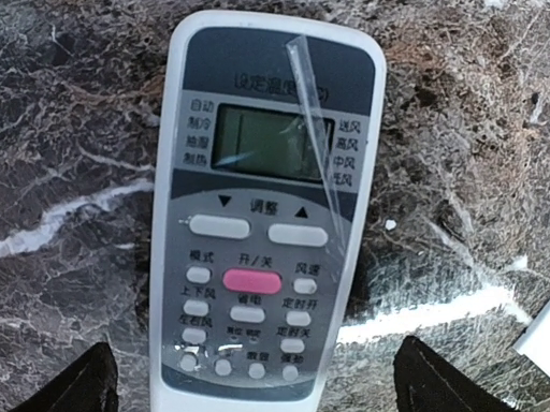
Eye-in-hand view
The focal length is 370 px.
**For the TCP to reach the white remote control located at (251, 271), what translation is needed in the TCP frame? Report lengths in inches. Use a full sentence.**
Measured from the fingertips in the gripper frame, the white remote control lies 0.1 in to the left, 1.1 in up and 0.3 in forward.

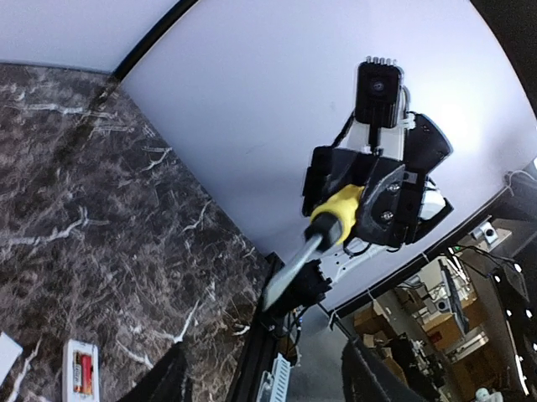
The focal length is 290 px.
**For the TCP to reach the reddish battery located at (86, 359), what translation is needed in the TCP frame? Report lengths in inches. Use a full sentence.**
Measured from the fingertips in the gripper frame, the reddish battery located at (86, 359) lies 7.2 in to the left, 6.1 in down and 3.1 in forward.

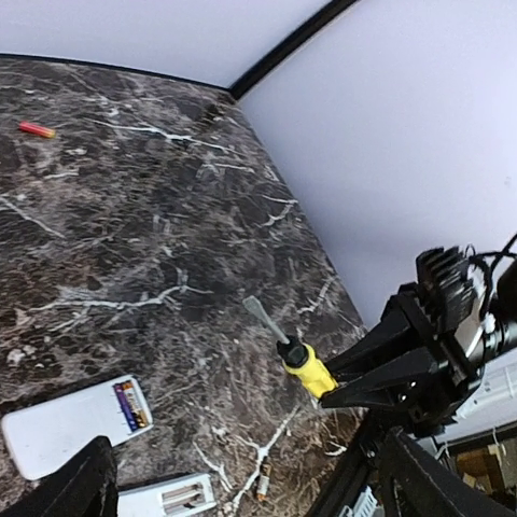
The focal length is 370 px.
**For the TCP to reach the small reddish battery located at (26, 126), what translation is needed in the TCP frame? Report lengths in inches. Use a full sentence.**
Measured from the fingertips in the gripper frame, the small reddish battery located at (26, 126) lies 9.7 in to the left, 3.2 in up and 12.6 in forward.

